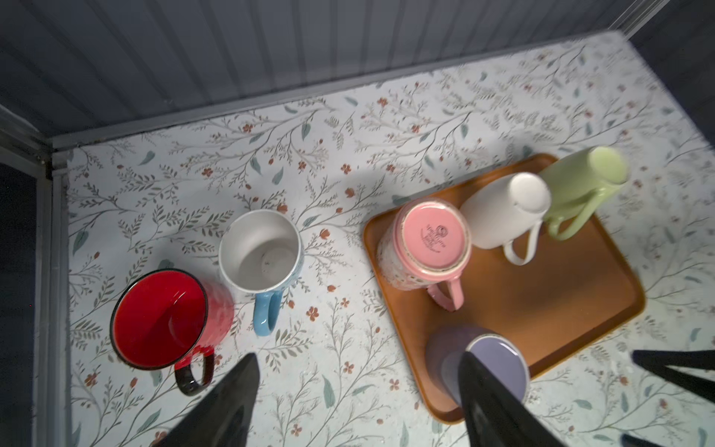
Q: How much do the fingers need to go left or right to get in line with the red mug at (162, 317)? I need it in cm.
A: left 23.5
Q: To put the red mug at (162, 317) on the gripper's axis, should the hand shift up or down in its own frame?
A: down
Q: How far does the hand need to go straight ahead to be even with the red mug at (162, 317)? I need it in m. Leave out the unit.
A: 0.159
